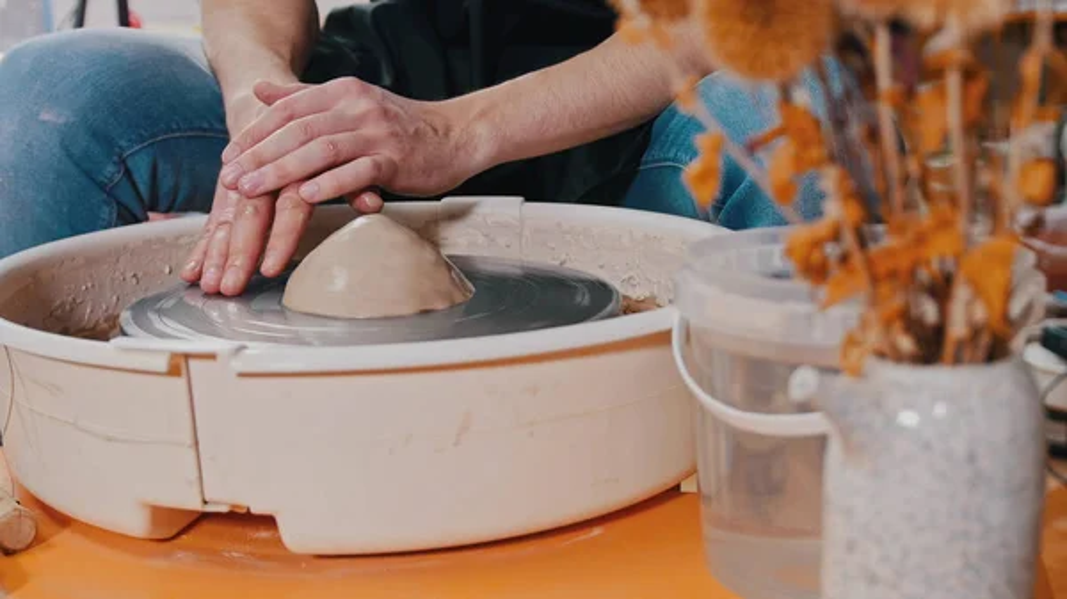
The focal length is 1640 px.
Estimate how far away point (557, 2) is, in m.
1.308
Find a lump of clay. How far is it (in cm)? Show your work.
Location: (374, 274)
Opposite edges: (288, 279), (459, 272)
Span in the image = sqrt((459 - 288)**2 + (279 - 272)**2) = 171 px
Physical span ~ 10.5 cm
Distance = focal length * physical span / span in the image = 1640 * 10.5 / 171 = 100.7 cm
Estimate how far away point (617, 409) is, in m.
0.901
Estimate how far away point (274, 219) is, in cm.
109.2
